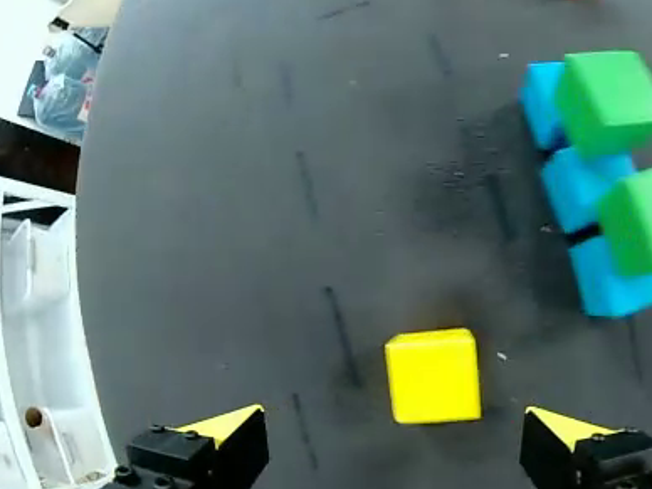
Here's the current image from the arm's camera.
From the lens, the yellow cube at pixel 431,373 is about 11 cm away.
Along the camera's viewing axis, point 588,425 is 7 cm out.
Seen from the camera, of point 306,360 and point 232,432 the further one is point 306,360.
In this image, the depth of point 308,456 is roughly 15 cm.
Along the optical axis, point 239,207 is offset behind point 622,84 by 11 cm.
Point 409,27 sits 17 cm from the camera.
